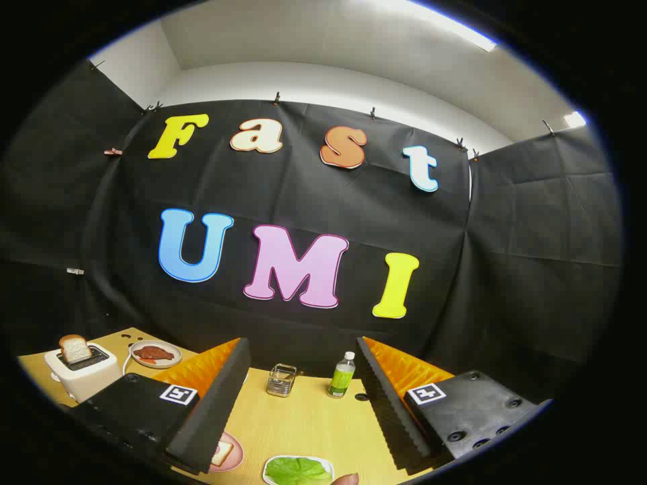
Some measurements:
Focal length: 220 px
Question: Give me the depth of the spot at (x=118, y=222).
A: 26.8 cm B: 43.7 cm C: 71.2 cm D: 116.0 cm
Answer: C: 71.2 cm

Question: I'd like the distance from the camera to the spot at (x=344, y=260).
A: 82.9 cm B: 158.4 cm
Answer: A: 82.9 cm

Question: Which one is more in the foreground, the spot at (x=303, y=180) or the spot at (x=444, y=124)?
A: the spot at (x=303, y=180) B: the spot at (x=444, y=124)
Answer: A: the spot at (x=303, y=180)

Question: How far away from the viewer does the spot at (x=345, y=118) sit?
A: 90.6 cm B: 14.0 cm C: 48.6 cm D: 26.1 cm
Answer: A: 90.6 cm

Question: How far is the spot at (x=423, y=159) away from the spot at (x=345, y=118)?
A: 69.3 cm B: 171.1 cm C: 108.9 cm D: 44.1 cm
Answer: D: 44.1 cm

Question: I'd like the distance from the camera to the spot at (x=423, y=159).
A: 34.0 cm B: 56.6 cm C: 94.0 cm
Answer: C: 94.0 cm

Question: Camera distance of the spot at (x=352, y=279)?
A: 176.7 cm B: 82.7 cm
Answer: B: 82.7 cm

Question: Estimate how far the spot at (x=118, y=222) lies from the spot at (x=344, y=260) in the physical scene.
A: 51.9 cm B: 458.0 cm C: 221.7 cm D: 107.3 cm
Answer: D: 107.3 cm

